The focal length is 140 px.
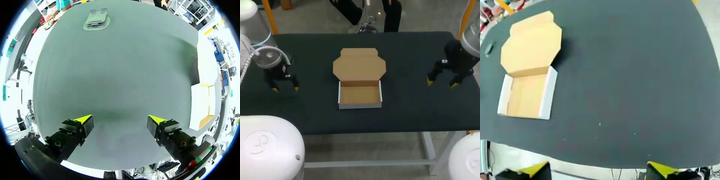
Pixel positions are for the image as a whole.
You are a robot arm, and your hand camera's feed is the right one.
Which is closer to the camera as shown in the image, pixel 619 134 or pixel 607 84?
pixel 619 134

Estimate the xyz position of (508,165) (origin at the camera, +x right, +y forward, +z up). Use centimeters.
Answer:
(-104.6, 114.3, -81.6)

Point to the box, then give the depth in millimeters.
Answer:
(530,77), 417 millimeters

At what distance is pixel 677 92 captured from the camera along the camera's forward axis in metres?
0.31

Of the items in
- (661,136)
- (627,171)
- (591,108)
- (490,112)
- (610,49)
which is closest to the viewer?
(661,136)

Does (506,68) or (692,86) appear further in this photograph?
(506,68)

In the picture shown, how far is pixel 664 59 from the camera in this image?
1.126 ft

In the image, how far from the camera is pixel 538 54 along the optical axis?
1.208ft

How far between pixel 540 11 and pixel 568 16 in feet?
0.66

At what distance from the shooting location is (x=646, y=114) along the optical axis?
1.021 feet

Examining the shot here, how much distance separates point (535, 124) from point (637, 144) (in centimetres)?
28.7

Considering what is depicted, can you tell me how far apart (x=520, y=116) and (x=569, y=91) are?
188 millimetres

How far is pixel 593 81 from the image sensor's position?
36.5 centimetres

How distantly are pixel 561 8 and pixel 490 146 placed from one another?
1.80 meters

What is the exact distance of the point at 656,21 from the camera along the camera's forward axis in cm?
38.9

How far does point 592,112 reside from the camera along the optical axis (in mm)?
340

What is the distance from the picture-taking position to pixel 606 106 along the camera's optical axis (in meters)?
0.34

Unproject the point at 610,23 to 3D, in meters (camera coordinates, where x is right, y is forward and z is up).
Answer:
(0.033, 0.419, 0.220)
